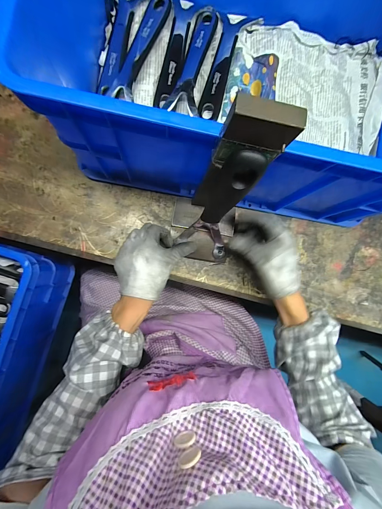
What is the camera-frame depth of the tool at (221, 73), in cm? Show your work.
Edge pixels: (228, 15), (203, 118)
Real size across the line of sight ≈ 16.7 cm
Apparent size = √((228 - 203)² + (118 - 15)²) = 106 px
Focal length ≈ 240 px
Distance from the camera = focal length · real size / apparent size = 240 · 16.7 / 106 = 37.8 cm
